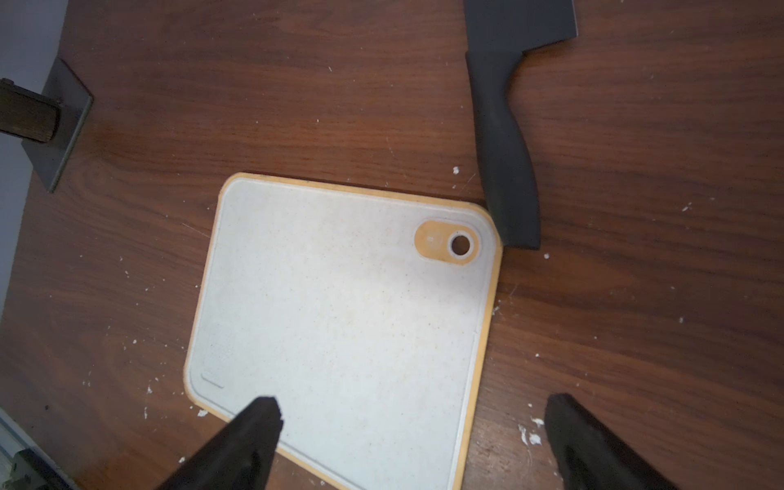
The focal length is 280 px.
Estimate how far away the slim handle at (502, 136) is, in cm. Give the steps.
Real span ≈ 12.4 cm
Opposite edges: (494, 52), (514, 247)
Span in pixels = sqrt((514 - 494)^2 + (247 - 52)^2) = 196 px
Distance = focal length * real span / span in pixels = 280 * 12.4 / 196 = 17.7 cm
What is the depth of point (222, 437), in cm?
7.5
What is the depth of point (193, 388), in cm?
25.2
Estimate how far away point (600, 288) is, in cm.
15.5
